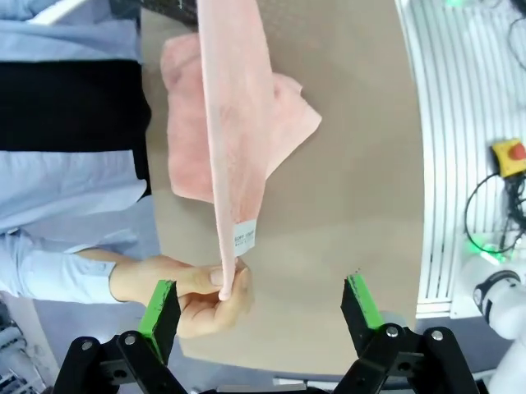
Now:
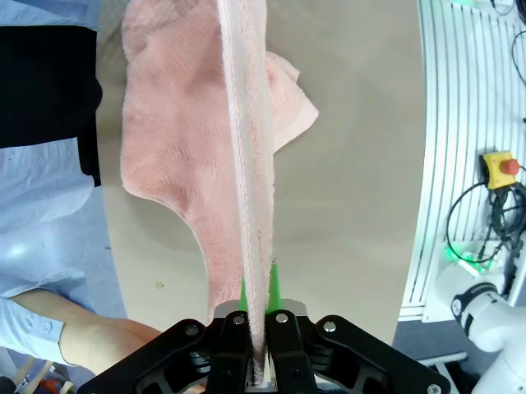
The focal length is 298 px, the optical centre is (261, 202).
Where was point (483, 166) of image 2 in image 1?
[494, 156]
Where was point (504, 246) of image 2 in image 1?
[524, 234]
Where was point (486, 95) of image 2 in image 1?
[489, 88]
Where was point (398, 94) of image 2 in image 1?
[389, 94]
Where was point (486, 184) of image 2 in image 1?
[499, 173]
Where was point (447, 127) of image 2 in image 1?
[453, 123]
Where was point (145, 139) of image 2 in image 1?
[186, 150]
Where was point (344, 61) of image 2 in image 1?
[340, 72]
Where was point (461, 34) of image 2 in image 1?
[456, 34]
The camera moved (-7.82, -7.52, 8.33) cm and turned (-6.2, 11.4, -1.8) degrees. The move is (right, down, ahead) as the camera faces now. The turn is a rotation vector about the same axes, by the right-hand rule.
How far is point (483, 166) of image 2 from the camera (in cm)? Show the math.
Same point in image 1: (494, 156)
Lens distortion: too large to triangulate
Depth ≈ 57.3 cm
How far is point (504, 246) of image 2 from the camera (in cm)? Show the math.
Same point in image 1: (524, 234)
Lens distortion: too large to triangulate
Depth ≈ 59.1 cm
